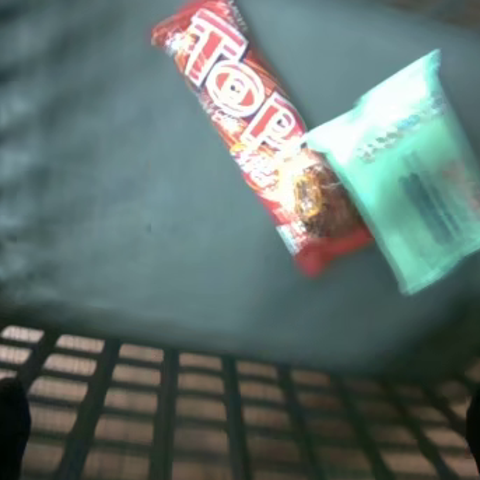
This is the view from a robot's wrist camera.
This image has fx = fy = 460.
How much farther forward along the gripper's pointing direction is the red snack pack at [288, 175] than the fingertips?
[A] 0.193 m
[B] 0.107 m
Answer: A
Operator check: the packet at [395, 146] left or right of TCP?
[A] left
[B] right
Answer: B
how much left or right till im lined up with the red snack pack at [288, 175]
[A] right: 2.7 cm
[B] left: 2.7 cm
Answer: A
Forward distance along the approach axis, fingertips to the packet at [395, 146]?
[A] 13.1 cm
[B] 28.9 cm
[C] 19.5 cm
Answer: C
